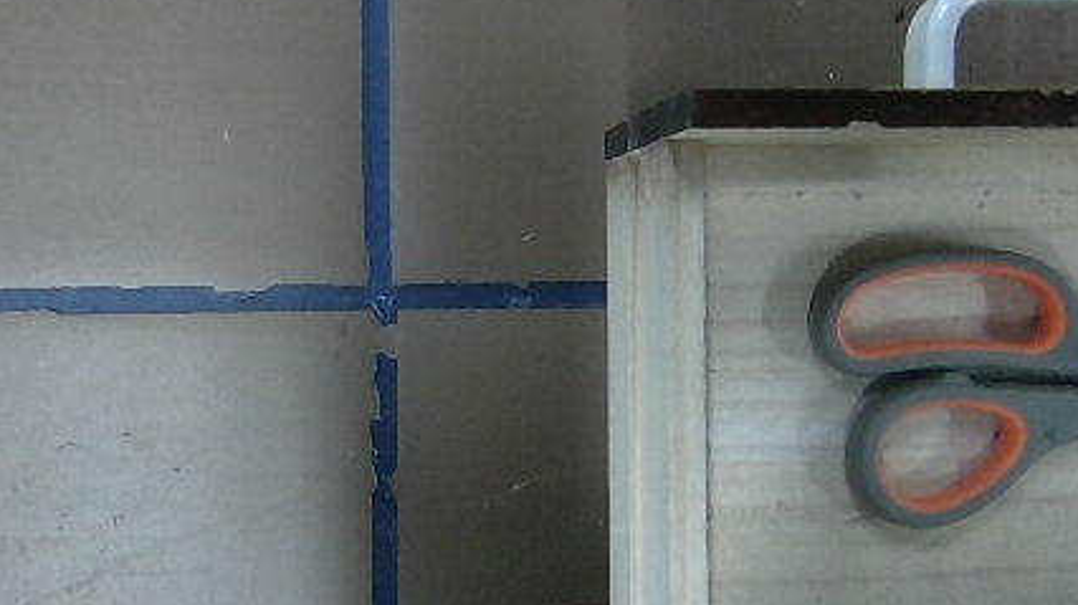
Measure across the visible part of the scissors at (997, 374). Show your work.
Real size ≈ 6.5 cm
Edges: (965, 249), (1022, 472)
Size in the image = √((1022 − 965)² + (472 − 249)²) = 230 px
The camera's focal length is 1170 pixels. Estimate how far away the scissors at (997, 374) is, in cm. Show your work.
Distance from the camera = focal length × real size / size in the image = 1170 × 6.5 / 230 = 33.1 cm
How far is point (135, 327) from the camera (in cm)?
44.3
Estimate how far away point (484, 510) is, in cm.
45.5
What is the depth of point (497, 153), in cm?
44.2
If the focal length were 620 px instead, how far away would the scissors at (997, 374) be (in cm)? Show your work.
Distance from the camera = focal length × real size / size in the image = 620 × 6.5 / 230 = 17.5 cm
